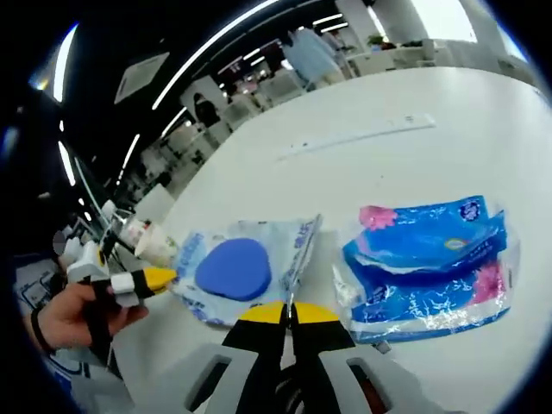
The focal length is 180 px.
In the actual world, point column 249, row 98 is how far from point column 359, row 290?
=> 9.3 ft
Which is further into the scene, point column 239, row 113 or point column 166, row 178?
=> Point column 166, row 178
Of the two, point column 256, row 260 and point column 281, row 97, which is closest to the camera?
=> Point column 256, row 260
Can you tell how far point column 249, row 98 is from the camera?
=> 7.4 ft
Of point column 359, row 290 and point column 191, row 109, is the latter farther from the camera? (Y/N)
=> Y
How far off is point column 281, row 97 from point column 191, row 109?
=> 8.7 ft
